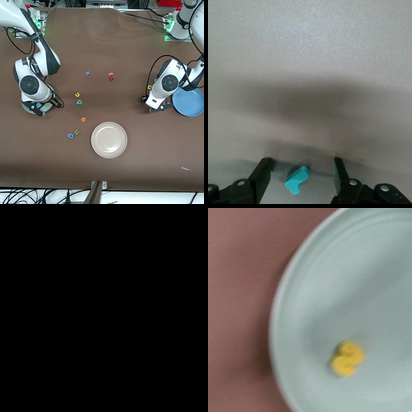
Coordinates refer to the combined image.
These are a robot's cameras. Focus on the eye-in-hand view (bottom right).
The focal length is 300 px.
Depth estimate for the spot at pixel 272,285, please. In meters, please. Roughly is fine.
around 0.22 meters
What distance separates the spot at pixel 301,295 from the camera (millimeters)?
around 212 millimeters
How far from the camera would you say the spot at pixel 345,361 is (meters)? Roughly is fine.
around 0.23 meters
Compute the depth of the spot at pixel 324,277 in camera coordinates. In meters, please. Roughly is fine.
around 0.22 meters
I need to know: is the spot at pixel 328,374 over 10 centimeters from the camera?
yes
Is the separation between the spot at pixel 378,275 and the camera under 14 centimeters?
no
